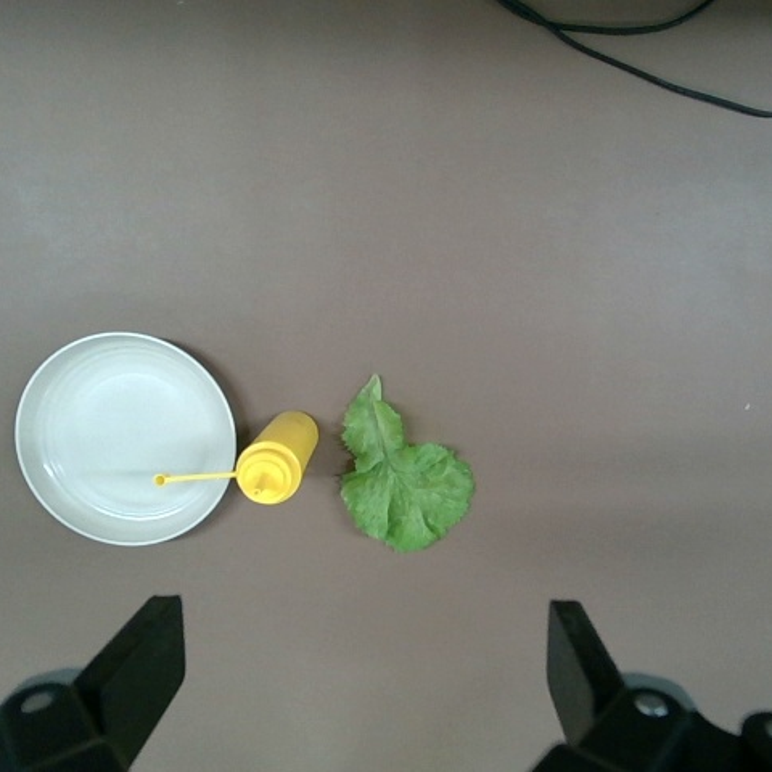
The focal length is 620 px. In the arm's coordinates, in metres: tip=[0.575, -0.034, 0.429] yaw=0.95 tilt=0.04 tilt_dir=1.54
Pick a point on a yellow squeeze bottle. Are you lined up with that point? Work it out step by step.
Yellow squeeze bottle: pixel (271, 465)
Spot straight below the gripper: (383, 409)
Gap right in the picture ≈ -0.080 m
Gap up in the picture ≈ -0.021 m
Picture right, in the arm's axes = (cos(yaw), sin(yaw)) = (cos(0.95), sin(0.95)) = (0.582, 0.813)
Picture up, in the arm's axes = (-sin(yaw), cos(yaw)) = (-0.813, 0.582)
Move = gap right · picture right + gap up · picture up = -0.080 · (0.582, 0.813) + (-0.021) · (-0.813, 0.582) = (-0.029, -0.077) m
New position = tip + move = (0.575, -0.034) + (-0.029, -0.077) = (0.546, -0.111) m
Length of the move = √((-0.029)² + (-0.077)²) = 0.082 m
Lined up (within 0.02 m)? 0.082 ≥ 0.02, so no
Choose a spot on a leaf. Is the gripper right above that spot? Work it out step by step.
Leaf: pixel (406, 491)
Spot straight below the gripper: (383, 409)
Gap right in the picture ≈ 0.019 m
Gap up in the picture ≈ -0.078 m
Picture right, in the arm's axes = (cos(yaw), sin(yaw)) = (cos(0.95), sin(0.95)) = (0.582, 0.813)
Picture up, in the arm's axes = (-sin(yaw), cos(yaw)) = (-0.813, 0.582)
Move = gap right · picture right + gap up · picture up = 0.019 · (0.582, 0.813) + (-0.078) · (-0.813, 0.582) = (0.074, -0.030) m
New position = tip + move = (0.575, -0.034) + (0.074, -0.030) = (0.649, -0.064) m
Length of the move = √(0.074² + (-0.030)²) = 0.080 m
Lined up (within 0.02 m)? 0.080 ≥ 0.02, so no
